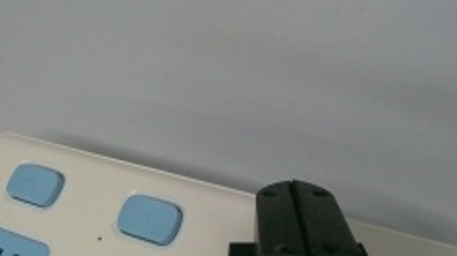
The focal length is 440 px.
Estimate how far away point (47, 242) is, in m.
0.128
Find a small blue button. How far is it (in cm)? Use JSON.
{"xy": [35, 185], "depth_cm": 13.7}
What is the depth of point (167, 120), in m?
0.174
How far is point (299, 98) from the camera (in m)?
0.166
